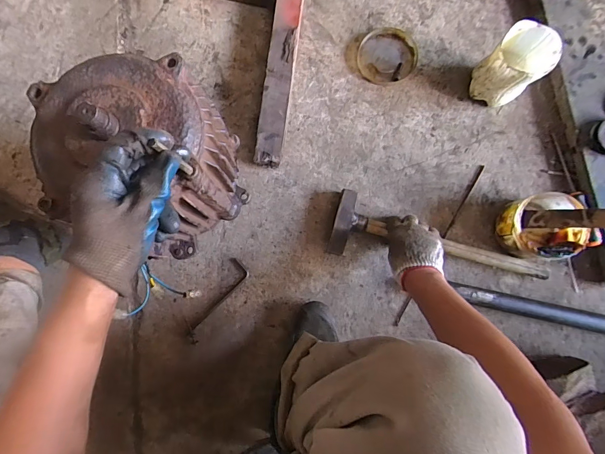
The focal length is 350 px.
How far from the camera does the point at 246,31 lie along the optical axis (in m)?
0.716

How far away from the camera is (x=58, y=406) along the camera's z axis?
26.3cm

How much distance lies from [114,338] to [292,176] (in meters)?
0.457

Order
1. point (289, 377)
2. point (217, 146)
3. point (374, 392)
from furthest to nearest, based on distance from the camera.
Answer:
point (289, 377) → point (217, 146) → point (374, 392)

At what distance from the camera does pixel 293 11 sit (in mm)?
668

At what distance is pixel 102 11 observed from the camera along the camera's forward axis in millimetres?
704

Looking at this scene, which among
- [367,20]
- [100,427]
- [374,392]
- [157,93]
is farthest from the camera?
[367,20]

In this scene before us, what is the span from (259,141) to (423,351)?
18.68 inches

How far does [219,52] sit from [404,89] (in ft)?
1.261

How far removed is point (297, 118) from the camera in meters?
0.703

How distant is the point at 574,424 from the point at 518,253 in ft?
1.236

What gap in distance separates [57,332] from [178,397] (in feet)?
1.453

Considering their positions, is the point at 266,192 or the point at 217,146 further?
the point at 266,192

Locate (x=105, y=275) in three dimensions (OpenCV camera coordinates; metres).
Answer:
(-0.157, 0.038, 0.267)

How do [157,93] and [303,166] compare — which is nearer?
[157,93]

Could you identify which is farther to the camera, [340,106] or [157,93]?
[340,106]

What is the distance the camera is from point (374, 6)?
735 millimetres

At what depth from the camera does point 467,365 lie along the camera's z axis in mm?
268

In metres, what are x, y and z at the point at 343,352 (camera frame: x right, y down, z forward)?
(0.042, 0.134, 0.378)

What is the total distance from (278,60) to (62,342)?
22.98 inches

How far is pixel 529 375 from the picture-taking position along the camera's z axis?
1.207 ft

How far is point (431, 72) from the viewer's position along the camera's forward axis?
28.52 inches

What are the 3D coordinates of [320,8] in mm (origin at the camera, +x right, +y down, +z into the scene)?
(35, -452, 730)
